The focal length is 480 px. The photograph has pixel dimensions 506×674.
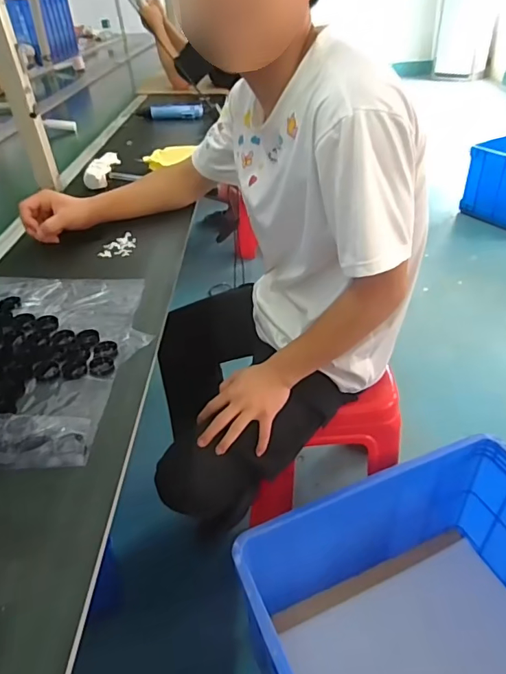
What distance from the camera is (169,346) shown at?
45.80 inches

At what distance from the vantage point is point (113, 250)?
2.711 feet

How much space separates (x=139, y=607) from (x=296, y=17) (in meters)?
1.208

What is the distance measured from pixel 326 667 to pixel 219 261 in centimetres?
176.5

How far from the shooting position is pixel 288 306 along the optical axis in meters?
0.873

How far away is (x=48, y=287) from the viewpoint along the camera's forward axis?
28.63 inches

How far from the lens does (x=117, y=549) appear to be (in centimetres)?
111.8

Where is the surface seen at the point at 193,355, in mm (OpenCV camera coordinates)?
(-146, 45, 1158)

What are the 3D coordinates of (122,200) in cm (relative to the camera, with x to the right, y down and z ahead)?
(-23.8, -24.8, 88.0)

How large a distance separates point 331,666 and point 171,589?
17.85 inches

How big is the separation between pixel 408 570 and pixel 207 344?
29.01 inches

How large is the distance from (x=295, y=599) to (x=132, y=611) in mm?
406

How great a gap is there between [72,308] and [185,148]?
2.230 feet

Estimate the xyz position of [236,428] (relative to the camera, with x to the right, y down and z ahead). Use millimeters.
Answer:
(-26, 146, 752)

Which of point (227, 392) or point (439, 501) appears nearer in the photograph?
point (227, 392)

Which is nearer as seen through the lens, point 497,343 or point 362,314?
point 362,314

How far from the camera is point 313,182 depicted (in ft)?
2.107

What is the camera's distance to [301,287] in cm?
84.7

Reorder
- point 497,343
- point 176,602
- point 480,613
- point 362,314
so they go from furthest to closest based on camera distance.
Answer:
point 497,343 → point 176,602 → point 480,613 → point 362,314

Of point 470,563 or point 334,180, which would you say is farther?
point 470,563

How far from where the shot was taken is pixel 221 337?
113.8cm

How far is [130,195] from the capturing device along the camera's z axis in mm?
883

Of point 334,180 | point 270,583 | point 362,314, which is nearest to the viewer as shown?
point 334,180
